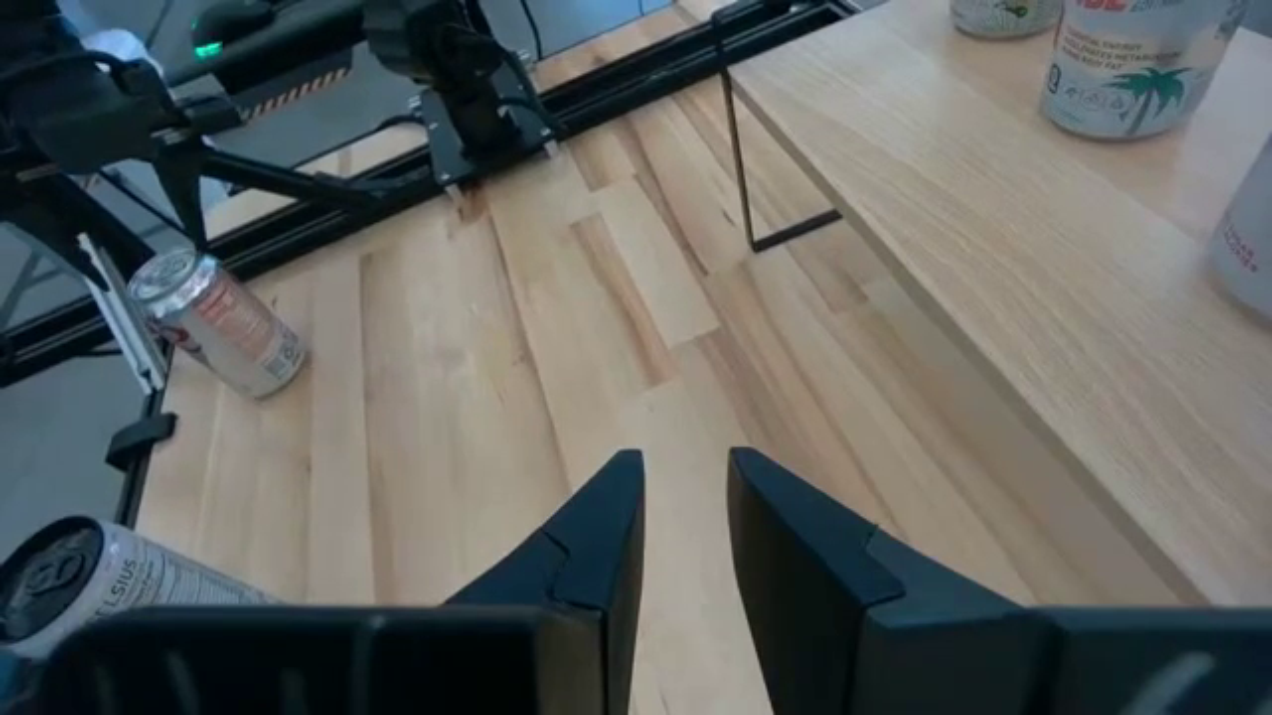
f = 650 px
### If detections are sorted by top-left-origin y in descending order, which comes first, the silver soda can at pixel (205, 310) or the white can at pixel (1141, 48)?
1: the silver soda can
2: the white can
1

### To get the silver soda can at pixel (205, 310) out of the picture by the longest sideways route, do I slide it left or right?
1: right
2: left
1

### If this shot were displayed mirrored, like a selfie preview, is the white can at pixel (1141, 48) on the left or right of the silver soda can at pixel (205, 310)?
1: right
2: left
2

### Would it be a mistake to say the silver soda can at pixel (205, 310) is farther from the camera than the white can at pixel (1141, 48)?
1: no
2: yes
1

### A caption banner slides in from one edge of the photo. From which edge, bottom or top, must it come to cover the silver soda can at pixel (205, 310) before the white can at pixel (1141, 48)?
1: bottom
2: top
1

